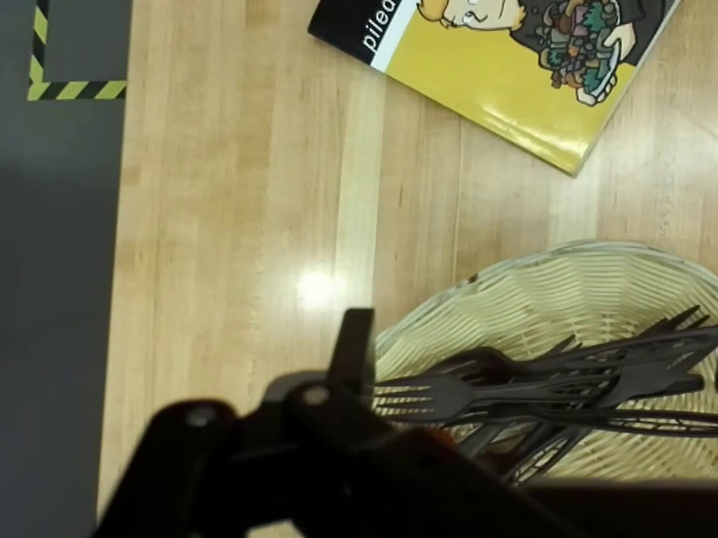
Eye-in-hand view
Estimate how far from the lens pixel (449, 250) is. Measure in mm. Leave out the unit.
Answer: 376
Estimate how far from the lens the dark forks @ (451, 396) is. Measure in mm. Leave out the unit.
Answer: 323
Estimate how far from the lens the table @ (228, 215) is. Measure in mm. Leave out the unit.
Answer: 446
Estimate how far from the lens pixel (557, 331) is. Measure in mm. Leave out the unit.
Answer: 337
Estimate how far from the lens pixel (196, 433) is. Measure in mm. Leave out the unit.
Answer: 104
